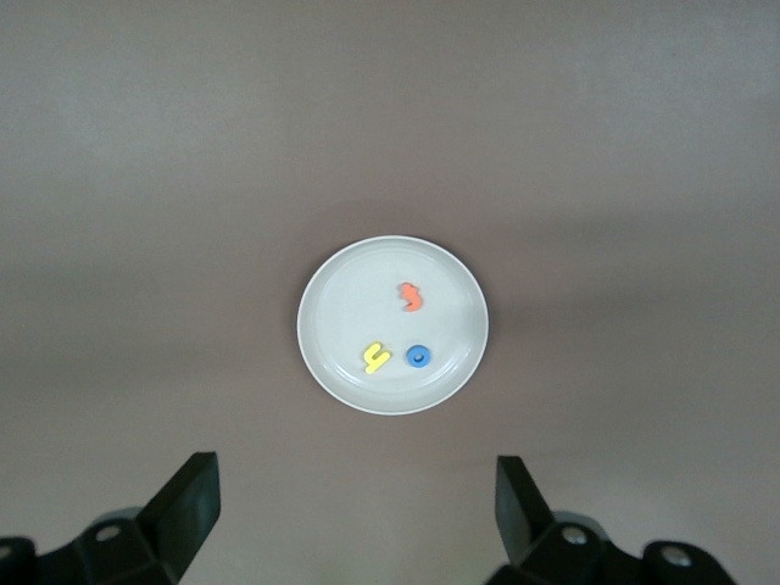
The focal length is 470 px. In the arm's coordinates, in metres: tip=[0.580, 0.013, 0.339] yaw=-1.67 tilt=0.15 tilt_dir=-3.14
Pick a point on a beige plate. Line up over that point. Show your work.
Beige plate: at (335, 299)
Where the gripper would land: (374, 267)
Error right in the image ≈ -0.041 m
Error up in the image ≈ -0.033 m
Image right, in the arm's axes = (cos(yaw), sin(yaw)) = (cos(-1.67), sin(-1.67)) = (-0.099, -0.995)
Image up, in the arm's axes = (-sin(yaw), cos(yaw)) = (0.995, -0.099)
Move = error right · image right + error up · image up = -0.041 · (-0.099, -0.995) + (-0.033) · (0.995, -0.099) = (-0.029, 0.044) m
New position = tip + move = (0.580, 0.013) + (-0.029, 0.044) = (0.551, 0.057) m
Distance to move = √((-0.029)² + 0.044²) = 0.053 m
Lined up to begin with (within 0.02 m)? 0.053 ≥ 0.02, so no
